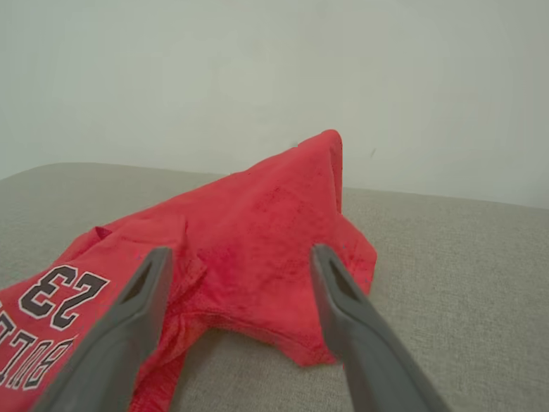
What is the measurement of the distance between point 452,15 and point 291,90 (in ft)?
0.760

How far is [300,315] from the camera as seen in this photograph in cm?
19.7

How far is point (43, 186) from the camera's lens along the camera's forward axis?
0.471 m

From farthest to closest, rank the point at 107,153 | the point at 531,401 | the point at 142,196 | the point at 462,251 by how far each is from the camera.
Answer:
1. the point at 107,153
2. the point at 142,196
3. the point at 462,251
4. the point at 531,401

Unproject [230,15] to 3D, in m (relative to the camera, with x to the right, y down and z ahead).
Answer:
(-0.069, -0.297, 0.563)

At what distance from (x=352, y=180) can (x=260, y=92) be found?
8.40 inches

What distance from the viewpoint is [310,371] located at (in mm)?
186

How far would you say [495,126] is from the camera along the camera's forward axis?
49.8 centimetres

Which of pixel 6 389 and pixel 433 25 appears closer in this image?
pixel 6 389

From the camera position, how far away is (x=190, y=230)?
21.7 cm

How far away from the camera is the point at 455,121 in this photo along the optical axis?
0.513 meters

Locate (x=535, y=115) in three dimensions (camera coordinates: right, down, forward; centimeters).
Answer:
(34.5, -11.8, 47.7)

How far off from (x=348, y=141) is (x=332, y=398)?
18.00 inches

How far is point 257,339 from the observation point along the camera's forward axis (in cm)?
20.7

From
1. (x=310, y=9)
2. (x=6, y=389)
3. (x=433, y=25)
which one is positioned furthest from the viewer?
(x=310, y=9)

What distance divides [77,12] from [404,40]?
58.5cm

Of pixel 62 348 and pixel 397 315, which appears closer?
pixel 62 348

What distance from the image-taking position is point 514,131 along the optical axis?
0.492 m

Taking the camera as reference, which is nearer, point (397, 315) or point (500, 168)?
point (397, 315)

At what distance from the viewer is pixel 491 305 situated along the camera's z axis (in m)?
0.228

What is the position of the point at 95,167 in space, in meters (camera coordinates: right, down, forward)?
(-0.291, -0.063, 0.549)

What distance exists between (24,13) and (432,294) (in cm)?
88.7

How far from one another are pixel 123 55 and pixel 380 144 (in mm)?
493
